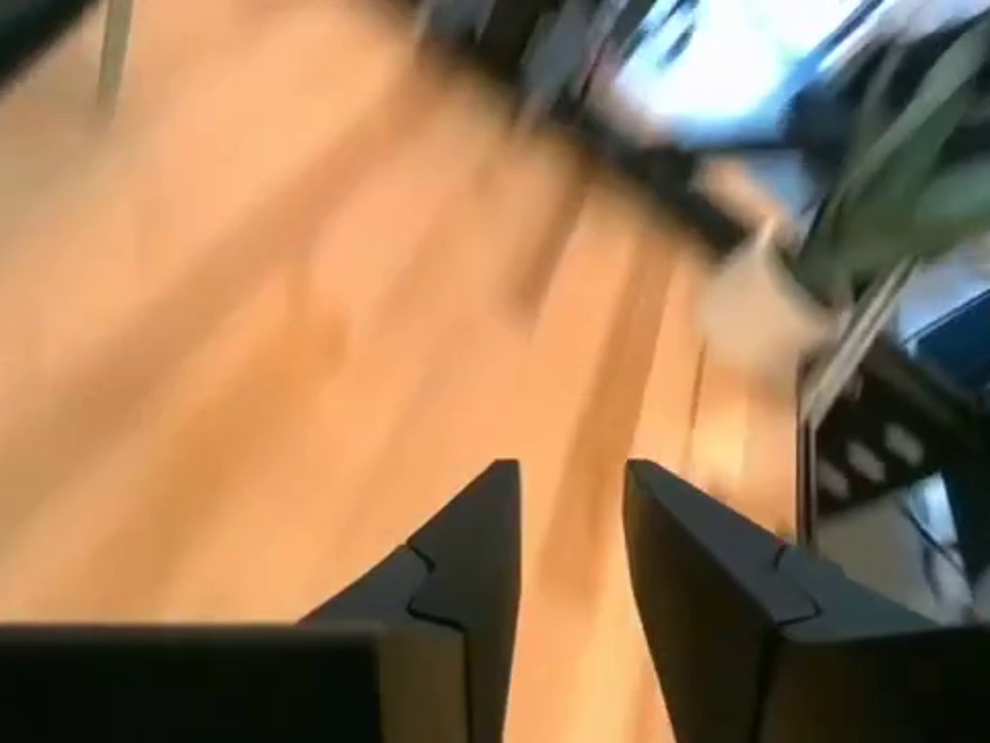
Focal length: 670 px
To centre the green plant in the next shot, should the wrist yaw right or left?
Right.
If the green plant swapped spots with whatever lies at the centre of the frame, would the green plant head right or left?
Left.
